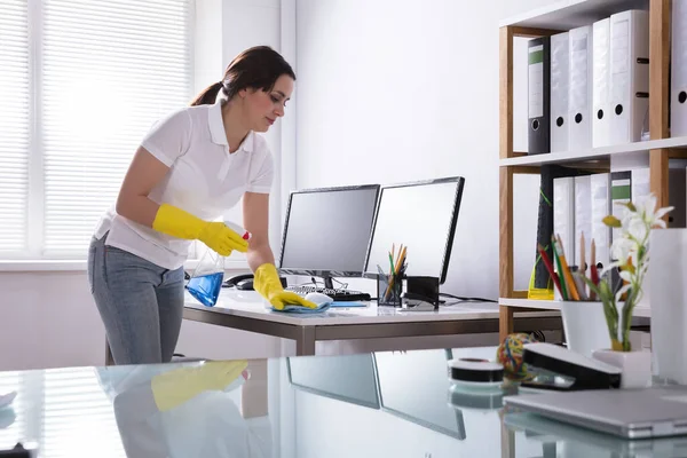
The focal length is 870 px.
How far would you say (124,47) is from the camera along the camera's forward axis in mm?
4281

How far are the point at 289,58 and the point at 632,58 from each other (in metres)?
2.67

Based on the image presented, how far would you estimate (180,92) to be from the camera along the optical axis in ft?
14.5

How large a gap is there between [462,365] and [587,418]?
280 mm

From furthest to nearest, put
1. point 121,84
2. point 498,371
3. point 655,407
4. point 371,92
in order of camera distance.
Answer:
point 121,84 → point 371,92 → point 498,371 → point 655,407

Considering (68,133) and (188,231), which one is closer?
(188,231)

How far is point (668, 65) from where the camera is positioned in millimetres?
1690

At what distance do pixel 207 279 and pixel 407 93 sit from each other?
1136 mm

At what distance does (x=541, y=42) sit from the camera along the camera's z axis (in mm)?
2027

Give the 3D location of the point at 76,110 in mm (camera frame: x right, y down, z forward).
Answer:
(-1279, -567, 4156)

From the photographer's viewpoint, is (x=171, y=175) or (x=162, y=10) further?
(x=162, y=10)

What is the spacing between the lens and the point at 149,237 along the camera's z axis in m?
2.32

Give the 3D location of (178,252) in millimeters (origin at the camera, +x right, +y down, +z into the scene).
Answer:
(-458, 65, 2402)

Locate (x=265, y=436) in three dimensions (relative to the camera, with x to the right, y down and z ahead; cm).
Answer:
(-7, 18, 77)

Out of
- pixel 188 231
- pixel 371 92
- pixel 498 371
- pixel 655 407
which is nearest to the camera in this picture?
pixel 655 407

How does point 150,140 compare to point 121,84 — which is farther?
point 121,84

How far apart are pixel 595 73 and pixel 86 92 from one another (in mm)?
2939

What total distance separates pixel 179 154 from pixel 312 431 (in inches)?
65.6

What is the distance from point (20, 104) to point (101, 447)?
12.0 ft

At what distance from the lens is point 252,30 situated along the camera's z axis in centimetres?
424

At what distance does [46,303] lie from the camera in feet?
12.8

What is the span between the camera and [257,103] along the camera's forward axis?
2436mm

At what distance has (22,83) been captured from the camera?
160 inches
